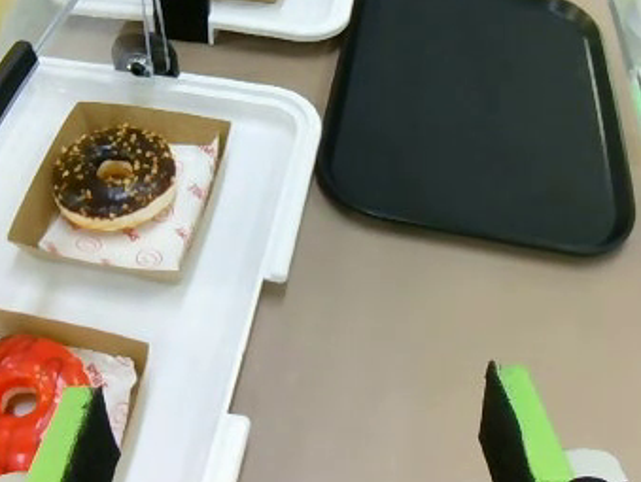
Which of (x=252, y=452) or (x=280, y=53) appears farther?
(x=280, y=53)

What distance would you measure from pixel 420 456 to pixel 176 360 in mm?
169

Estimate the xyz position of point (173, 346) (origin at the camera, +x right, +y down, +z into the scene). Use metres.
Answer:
(-0.097, 0.071, 0.439)

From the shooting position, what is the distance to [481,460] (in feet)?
1.366

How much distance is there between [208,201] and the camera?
493 mm

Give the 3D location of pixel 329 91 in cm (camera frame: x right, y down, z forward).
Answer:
(0.9, -13.0, 58.4)

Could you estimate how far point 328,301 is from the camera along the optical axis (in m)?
0.475

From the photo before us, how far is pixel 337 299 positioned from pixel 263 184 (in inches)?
4.35

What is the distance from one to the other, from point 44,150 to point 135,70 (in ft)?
0.332

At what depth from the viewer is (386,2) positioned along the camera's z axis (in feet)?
2.235

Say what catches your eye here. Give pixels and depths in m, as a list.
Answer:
- red donut (19, 399): 0.388 m

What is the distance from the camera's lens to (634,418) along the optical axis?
43.8cm

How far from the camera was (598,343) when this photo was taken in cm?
47.1

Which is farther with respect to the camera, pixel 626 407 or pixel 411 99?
pixel 411 99

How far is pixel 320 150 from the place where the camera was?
0.541 m

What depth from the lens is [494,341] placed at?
1.530 feet

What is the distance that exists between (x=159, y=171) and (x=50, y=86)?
171 mm

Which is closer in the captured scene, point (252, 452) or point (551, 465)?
point (551, 465)
